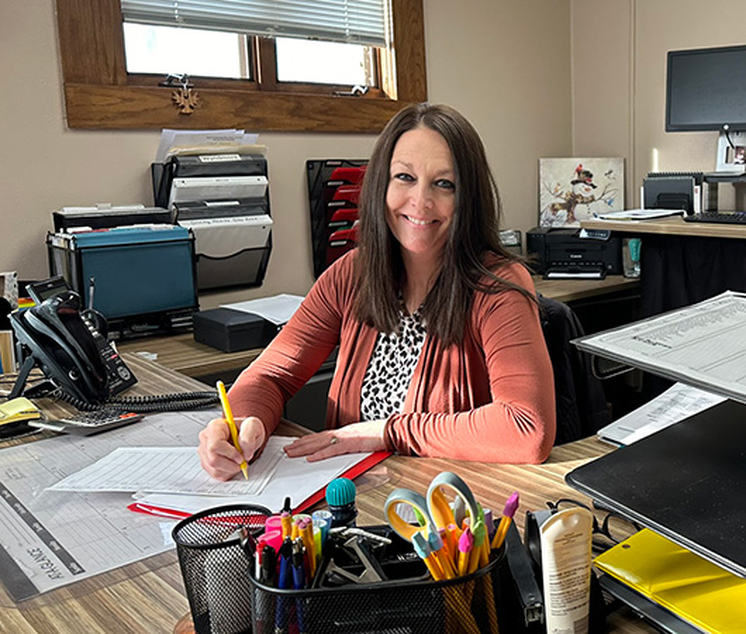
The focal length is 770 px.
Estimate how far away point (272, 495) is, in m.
1.028
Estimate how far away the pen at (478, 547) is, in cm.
60.3
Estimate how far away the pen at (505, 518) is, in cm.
64.0
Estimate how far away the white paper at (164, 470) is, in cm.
109.8
